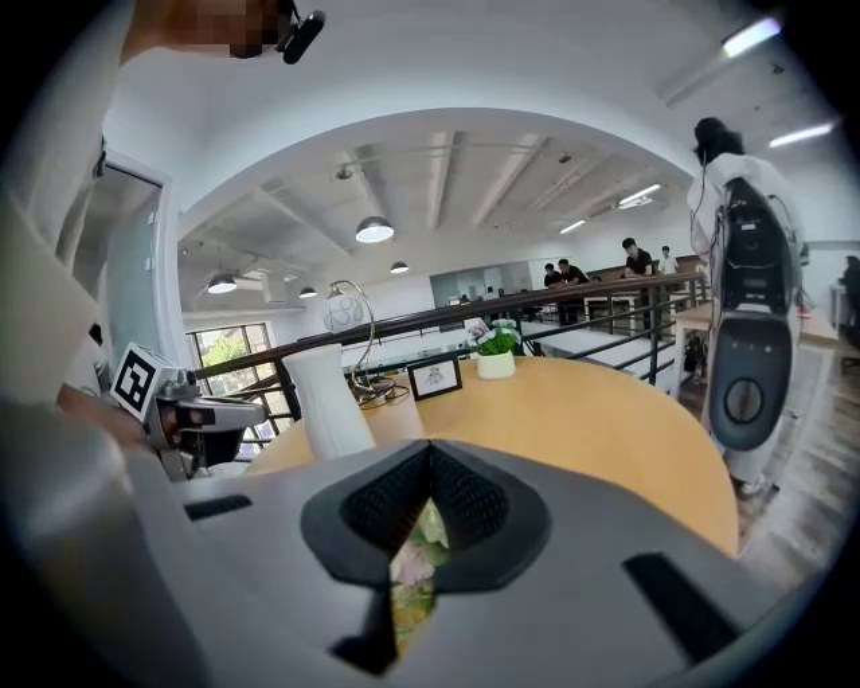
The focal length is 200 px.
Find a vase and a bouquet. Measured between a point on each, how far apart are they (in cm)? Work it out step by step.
Vase: pixel (336, 426), depth ≈ 23.6 cm
Bouquet: pixel (493, 340), depth ≈ 59.7 cm
Difference in the image plane ≈ 33.2 cm
Depth difference = 59.7 - 23.6 = 36.1 cm
Distance = √(difference in the image plane² + depth difference²) = √(33.2² + 36.1²) = 49.0 cm
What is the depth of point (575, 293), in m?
0.964
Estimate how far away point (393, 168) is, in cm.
278.4
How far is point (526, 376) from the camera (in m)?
0.571
